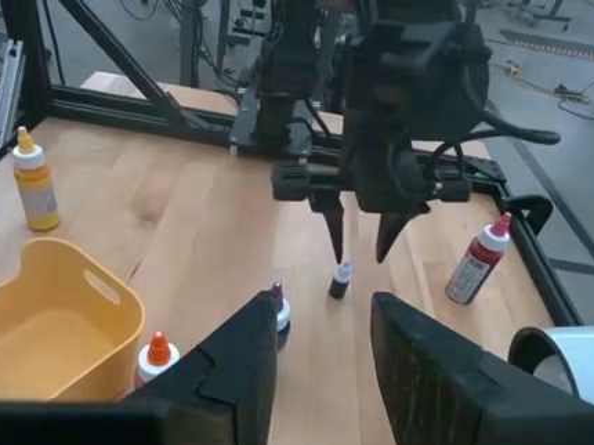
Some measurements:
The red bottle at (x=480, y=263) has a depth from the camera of 488 mm.
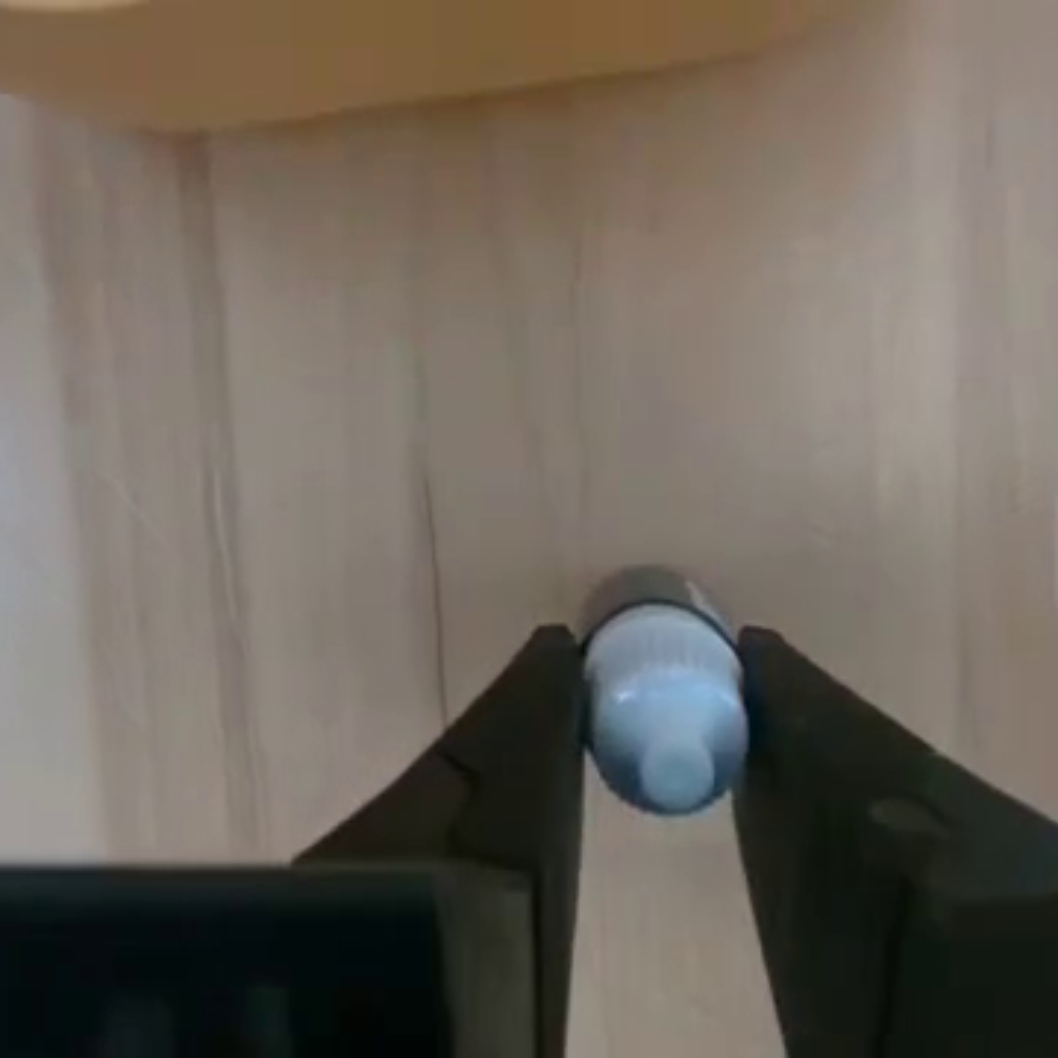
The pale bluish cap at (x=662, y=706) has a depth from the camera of 82 mm.
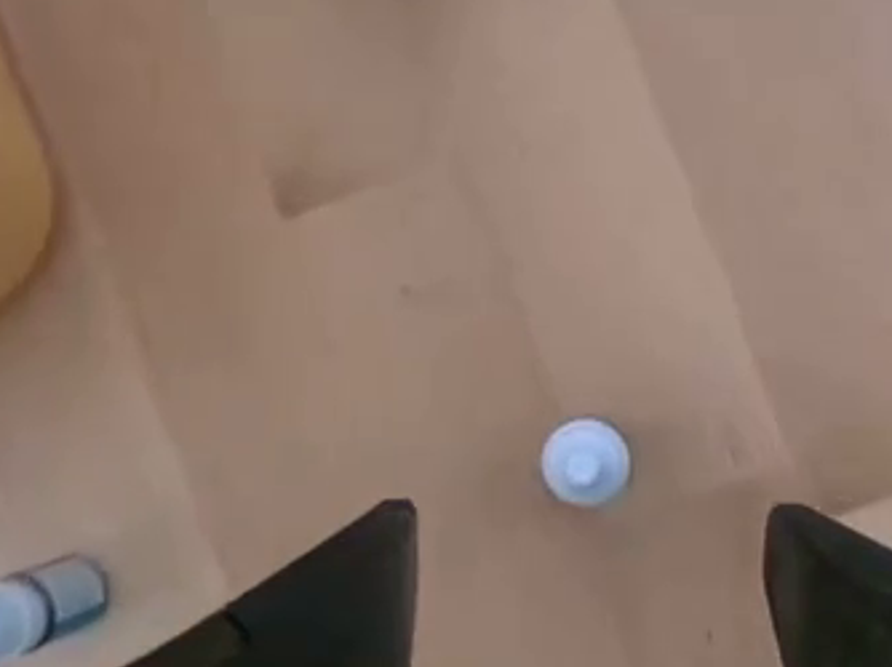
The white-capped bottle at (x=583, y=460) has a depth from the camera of 171 mm.
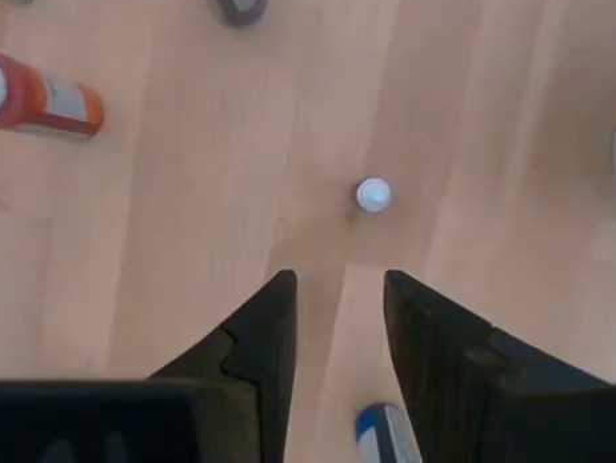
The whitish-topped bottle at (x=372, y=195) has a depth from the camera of 228 mm.
